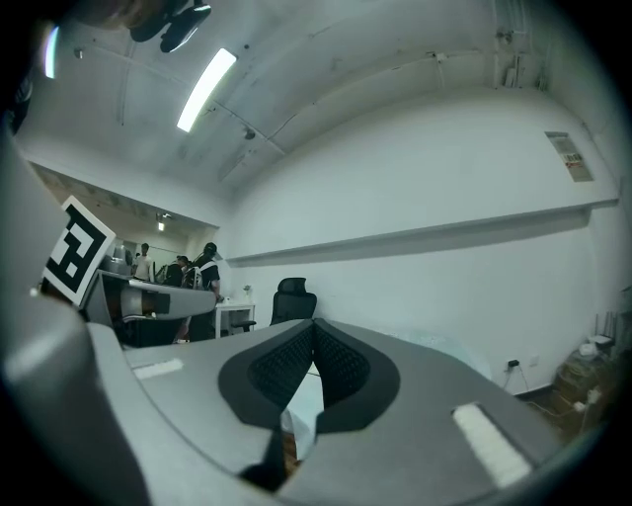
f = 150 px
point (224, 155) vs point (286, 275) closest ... point (286, 275)
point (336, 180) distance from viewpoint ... 1.46 m
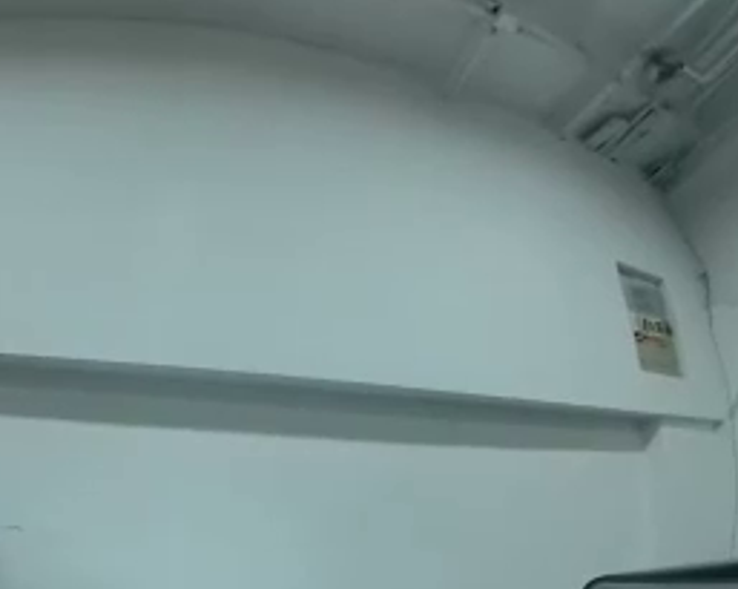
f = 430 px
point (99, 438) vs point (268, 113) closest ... point (99, 438)
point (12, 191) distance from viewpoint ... 1.12 m
